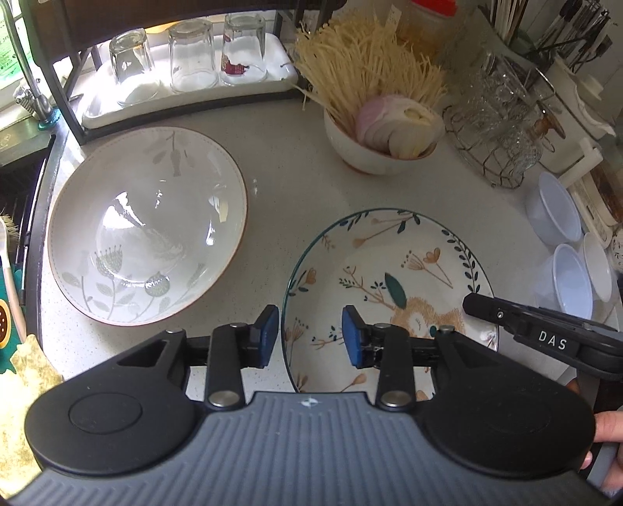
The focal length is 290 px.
Q: which one is more distant point column 377, row 112 or point column 273, row 215
A: Point column 273, row 215.
Q: Depth of point column 84, row 311 from the viewer? Use centimetres. Roughly is fine.
A: Roughly 16 cm.
Q: How long would a straight line from point column 87, row 350 to point column 84, row 311 be? Use centimetres. Roughly is fine.
A: Roughly 5 cm.
Q: Point column 502, row 237 and point column 87, row 350: which one is nearer to the camera?
A: Point column 87, row 350.
Q: How far is point column 273, row 381 from where the picture was taken? Use centimetres. Roughly is fine.
A: Roughly 21 cm.
Q: Tell me the distance between the camera and point column 343, row 36. Use centimetres. Roughly is fine.
A: Roughly 22 cm.
